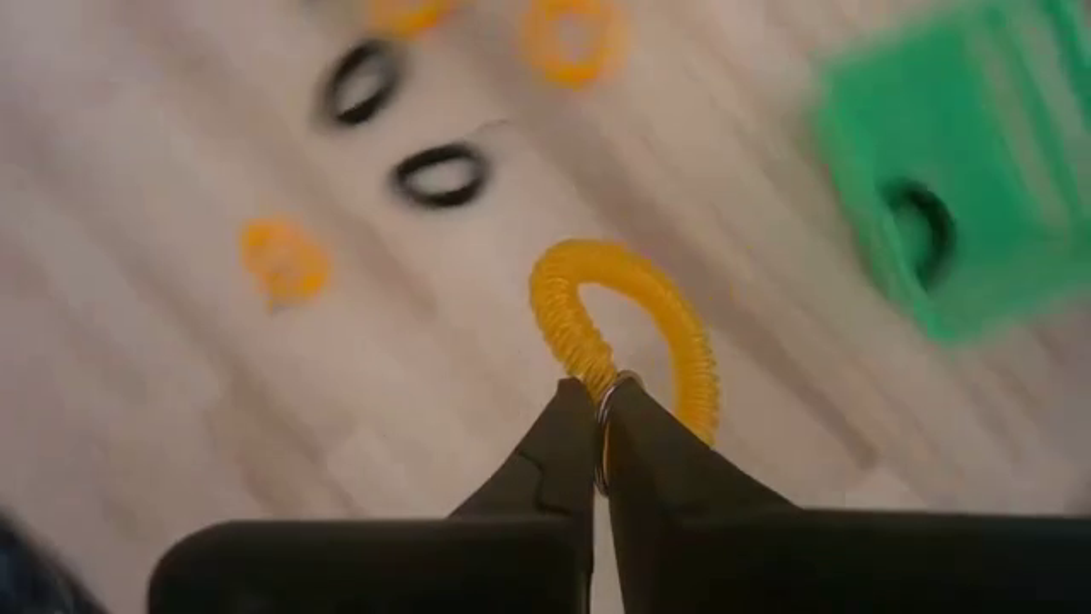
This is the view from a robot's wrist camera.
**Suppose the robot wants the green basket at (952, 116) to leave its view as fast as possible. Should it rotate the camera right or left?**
left

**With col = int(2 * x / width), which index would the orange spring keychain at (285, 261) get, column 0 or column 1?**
column 0

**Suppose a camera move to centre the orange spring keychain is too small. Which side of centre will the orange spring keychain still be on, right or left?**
left

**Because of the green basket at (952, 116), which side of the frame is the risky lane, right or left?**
right

